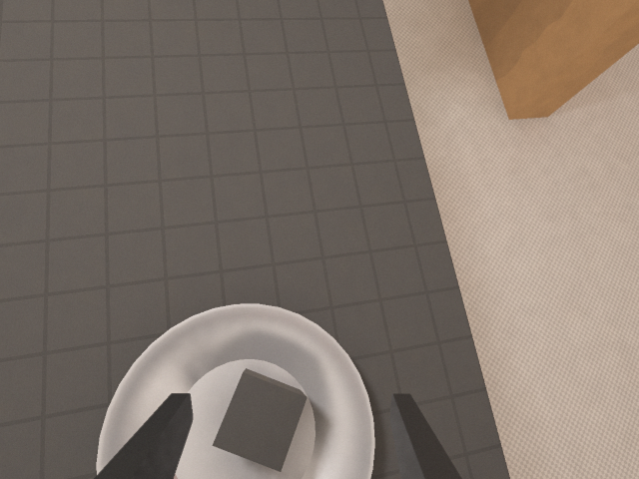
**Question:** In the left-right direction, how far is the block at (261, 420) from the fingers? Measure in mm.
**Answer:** Looks like 23 millimeters left.

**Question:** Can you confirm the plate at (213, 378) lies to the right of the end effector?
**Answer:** No

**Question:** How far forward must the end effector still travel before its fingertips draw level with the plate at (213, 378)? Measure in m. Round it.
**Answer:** That'd be 0.10 meters.

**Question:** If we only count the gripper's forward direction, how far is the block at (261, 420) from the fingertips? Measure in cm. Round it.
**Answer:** The block at (261, 420) is 6 centimeters ahead.

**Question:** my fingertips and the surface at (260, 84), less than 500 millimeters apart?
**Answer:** Yes

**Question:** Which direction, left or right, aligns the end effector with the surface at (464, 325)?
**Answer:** Looks like right.

